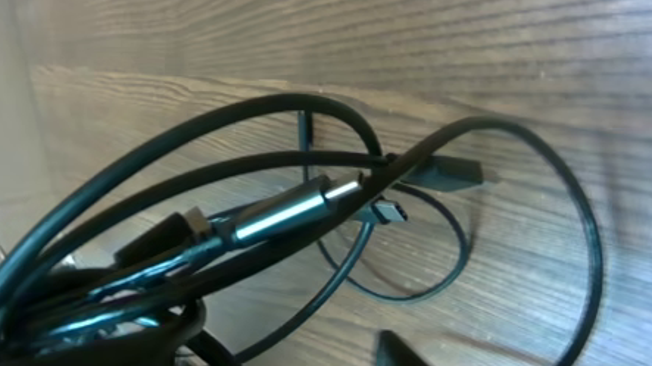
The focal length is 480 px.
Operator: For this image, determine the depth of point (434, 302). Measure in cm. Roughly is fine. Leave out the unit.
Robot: 30
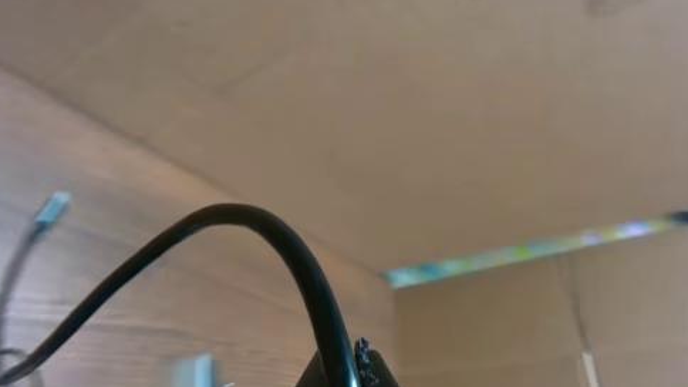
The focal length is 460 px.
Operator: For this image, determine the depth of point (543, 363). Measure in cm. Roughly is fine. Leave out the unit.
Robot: 91
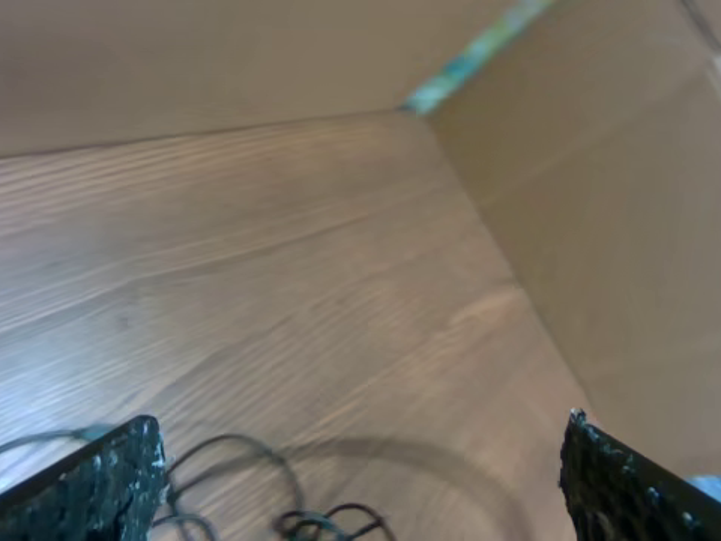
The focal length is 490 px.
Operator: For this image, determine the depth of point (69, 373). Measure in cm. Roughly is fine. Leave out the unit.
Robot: 43
